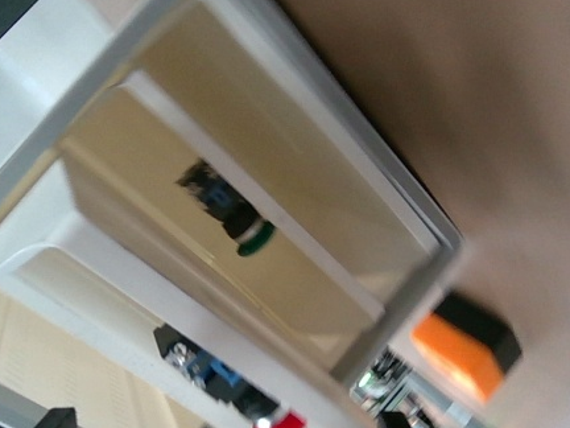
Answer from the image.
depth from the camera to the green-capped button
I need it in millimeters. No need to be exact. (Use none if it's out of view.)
389
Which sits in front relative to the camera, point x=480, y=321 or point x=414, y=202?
point x=414, y=202
